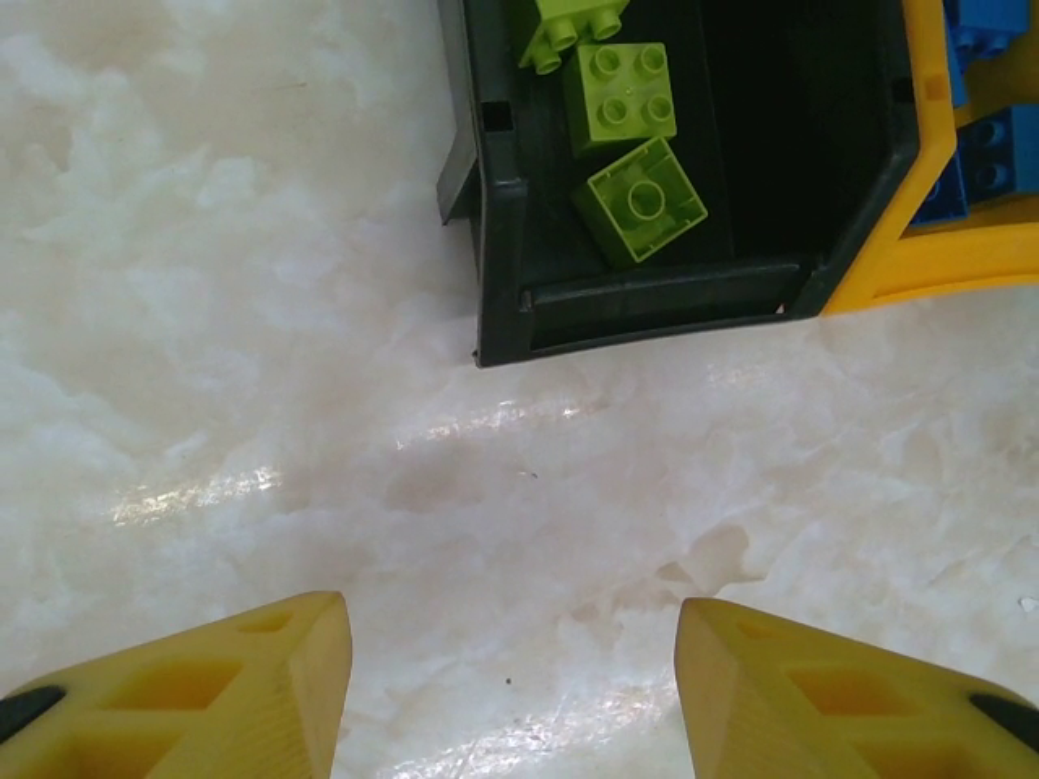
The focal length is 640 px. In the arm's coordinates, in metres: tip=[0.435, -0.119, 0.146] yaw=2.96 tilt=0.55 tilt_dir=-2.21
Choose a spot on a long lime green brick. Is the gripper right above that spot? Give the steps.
Long lime green brick: at (637, 203)
Going straight down, the gripper lands at: (415, 508)
Offset right in the picture ≈ 0.073 m
Offset up in the picture ≈ 0.105 m
Picture right, in the arm's axes = (cos(yaw), sin(yaw)) = (cos(2.96), sin(2.96)) = (-0.984, 0.181)
Picture up, in the arm's axes = (-sin(yaw), cos(yaw)) = (-0.181, -0.984)
Move = offset right × picture right + offset up × picture up = 0.073 × (-0.984, 0.181) + 0.105 × (-0.181, -0.984) = (-0.091, -0.090) m
New position = tip + move = (0.435, -0.119) + (-0.091, -0.090) = (0.344, -0.209) m
Distance to move = √((-0.091)² + (-0.090)²) = 0.128 m
Lined up (within 0.02 m)? 0.128 ≥ 0.02, so no
